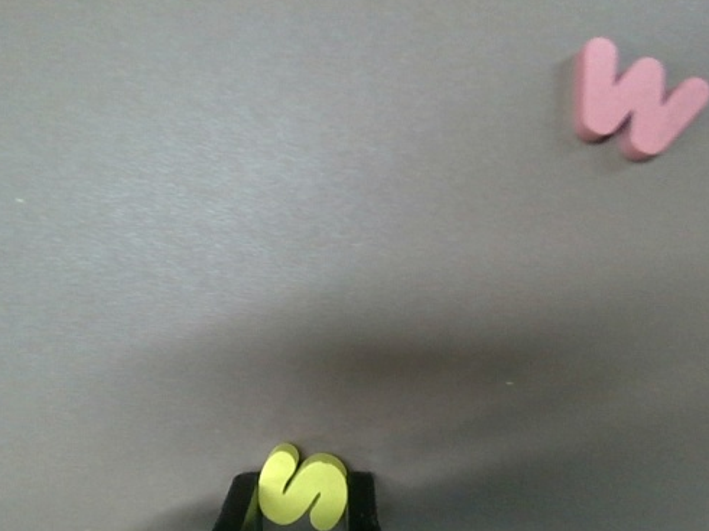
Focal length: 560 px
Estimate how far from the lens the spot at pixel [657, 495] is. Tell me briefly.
Maybe 0.158 m.
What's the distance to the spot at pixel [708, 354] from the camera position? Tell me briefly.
Looks like 0.160 m.
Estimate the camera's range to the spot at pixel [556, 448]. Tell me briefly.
About 0.157 m.
